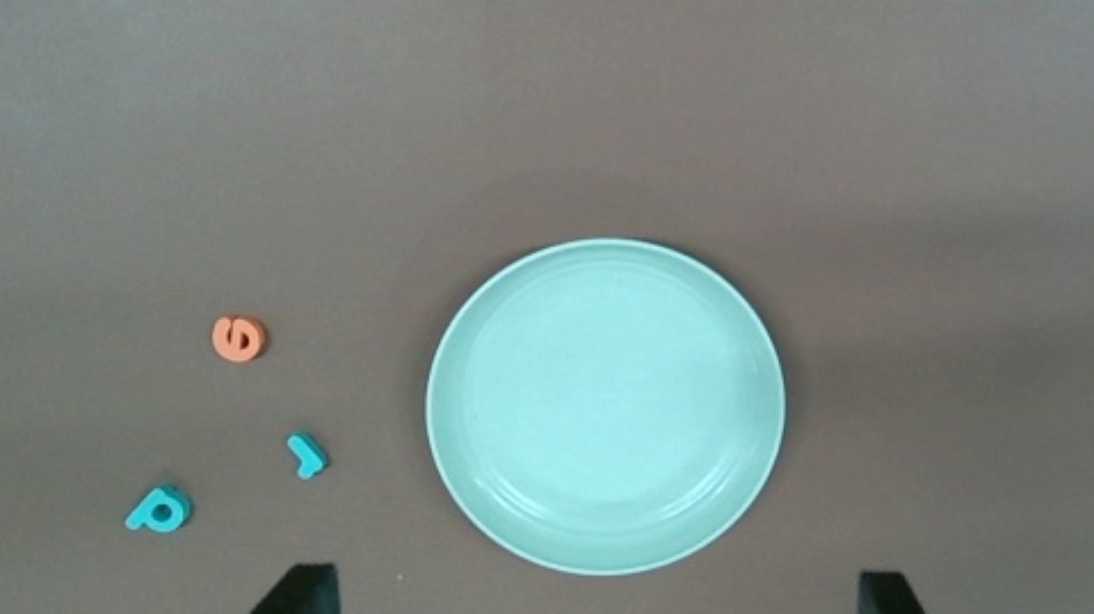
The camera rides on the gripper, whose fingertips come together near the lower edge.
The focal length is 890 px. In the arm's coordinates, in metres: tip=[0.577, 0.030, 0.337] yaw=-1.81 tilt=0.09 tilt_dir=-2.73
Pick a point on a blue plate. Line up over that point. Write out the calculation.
Blue plate: at (606, 400)
Spot straight below the gripper: (608, 267)
Gap right in the image ~ -0.002 m
Gap up in the image ~ -0.080 m
Image right, in the arm's axes = (cos(yaw), sin(yaw)) = (cos(-1.81), sin(-1.81)) = (-0.237, -0.972)
Image up, in the arm's axes = (-sin(yaw), cos(yaw)) = (0.972, -0.237)
Move = gap right * image right + gap up * image up = -0.002 * (-0.237, -0.972) + (-0.080) * (0.972, -0.237) = (-0.077, 0.021) m
Target = tip + move = (0.577, 0.030) + (-0.077, 0.021) = (0.500, 0.051) m
Length of the move = sqrt((-0.077)**2 + 0.021**2) = 0.080 m
Lined up already (within 0.02 m)? 0.080 >= 0.02, so no
